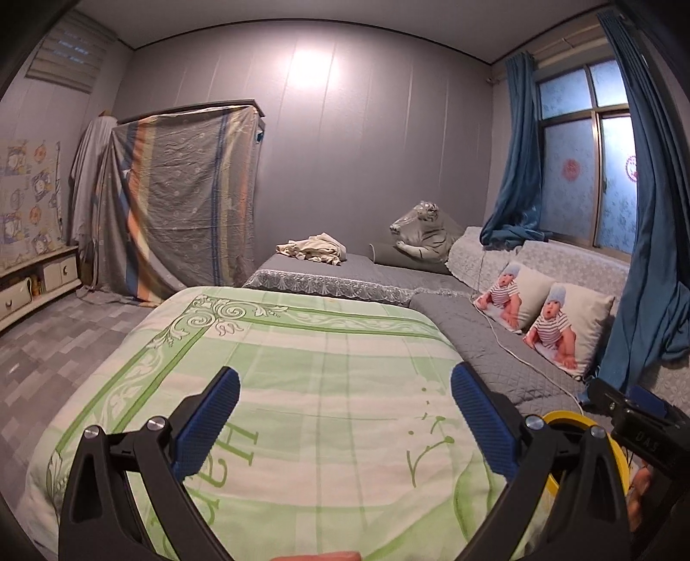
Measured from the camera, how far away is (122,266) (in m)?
1.737

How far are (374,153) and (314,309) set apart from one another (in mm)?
2024

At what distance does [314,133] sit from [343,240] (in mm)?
1049

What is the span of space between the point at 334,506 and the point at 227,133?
214.3cm

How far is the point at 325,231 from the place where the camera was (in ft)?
7.760

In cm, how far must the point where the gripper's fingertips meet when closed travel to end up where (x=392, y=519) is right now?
20.4

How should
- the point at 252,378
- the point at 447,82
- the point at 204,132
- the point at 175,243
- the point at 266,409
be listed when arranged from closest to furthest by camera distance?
the point at 266,409, the point at 252,378, the point at 204,132, the point at 175,243, the point at 447,82

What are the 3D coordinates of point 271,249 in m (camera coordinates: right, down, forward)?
(-0.687, -0.411, 2.372)

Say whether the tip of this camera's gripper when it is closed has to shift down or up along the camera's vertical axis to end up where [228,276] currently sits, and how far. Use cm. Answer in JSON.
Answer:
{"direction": "up", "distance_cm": 16.6}

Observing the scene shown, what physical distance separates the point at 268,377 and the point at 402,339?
32.0 cm

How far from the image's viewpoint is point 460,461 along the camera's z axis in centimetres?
26.8

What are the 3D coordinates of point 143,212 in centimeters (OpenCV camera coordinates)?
(-167.6, -67.3, 165.5)

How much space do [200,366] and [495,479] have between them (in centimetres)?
47.8

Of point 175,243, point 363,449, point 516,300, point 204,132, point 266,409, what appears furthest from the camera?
point 175,243

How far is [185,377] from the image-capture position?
1.172 ft

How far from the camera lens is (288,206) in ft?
7.464

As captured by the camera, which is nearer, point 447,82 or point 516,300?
point 516,300

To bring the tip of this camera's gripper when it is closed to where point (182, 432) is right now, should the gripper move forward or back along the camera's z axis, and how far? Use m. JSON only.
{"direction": "back", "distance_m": 0.064}

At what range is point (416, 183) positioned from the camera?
2.289m

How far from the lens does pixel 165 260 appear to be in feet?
5.887

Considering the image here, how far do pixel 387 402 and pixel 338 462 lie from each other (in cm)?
14.4

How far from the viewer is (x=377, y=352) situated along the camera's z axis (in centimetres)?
53.1

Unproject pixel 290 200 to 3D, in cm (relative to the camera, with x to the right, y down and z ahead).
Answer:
(-49.4, -84.4, 226.0)

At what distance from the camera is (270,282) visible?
4.835 feet

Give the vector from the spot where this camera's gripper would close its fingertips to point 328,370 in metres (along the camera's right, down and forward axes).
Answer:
(-0.030, 0.101, 0.328)

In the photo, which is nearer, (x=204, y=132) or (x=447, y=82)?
(x=204, y=132)

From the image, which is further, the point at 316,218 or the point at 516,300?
the point at 316,218
